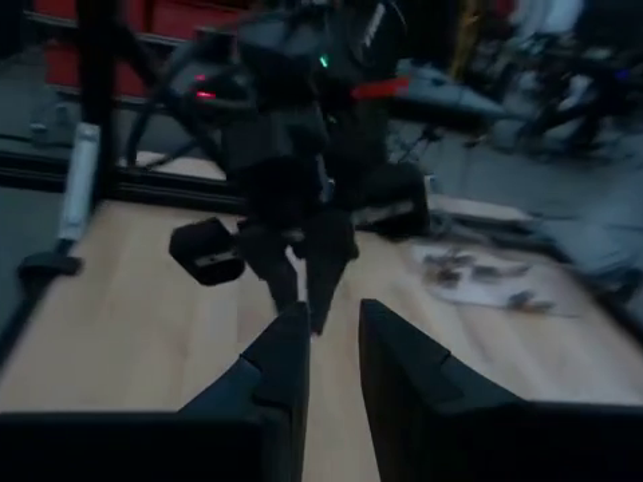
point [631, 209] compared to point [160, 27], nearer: Point [160, 27]
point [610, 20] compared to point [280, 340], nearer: Point [280, 340]
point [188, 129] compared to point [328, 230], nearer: Point [328, 230]
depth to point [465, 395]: 2.5 inches
